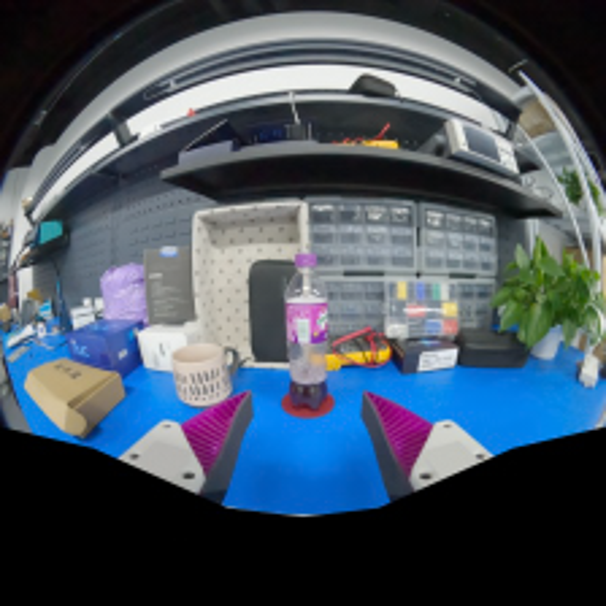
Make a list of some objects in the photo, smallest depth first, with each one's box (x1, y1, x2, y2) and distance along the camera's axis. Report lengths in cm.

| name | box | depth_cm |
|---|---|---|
| beige mug | [173, 344, 241, 406] | 32.5 |
| red round coaster | [281, 395, 335, 419] | 33.9 |
| white box | [138, 322, 200, 371] | 44.9 |
| clear plastic organizer box | [384, 279, 460, 338] | 49.5 |
| purple plastic bag | [100, 262, 149, 325] | 50.9 |
| clear plastic organizer box | [419, 203, 498, 276] | 51.0 |
| gray box | [143, 246, 195, 325] | 51.3 |
| clear plastic organizer box | [308, 197, 417, 273] | 53.0 |
| beige storage basket | [192, 200, 308, 368] | 53.3 |
| clear plastic organizer box | [457, 281, 495, 330] | 53.3 |
| clear plastic organizer box | [325, 279, 384, 338] | 55.8 |

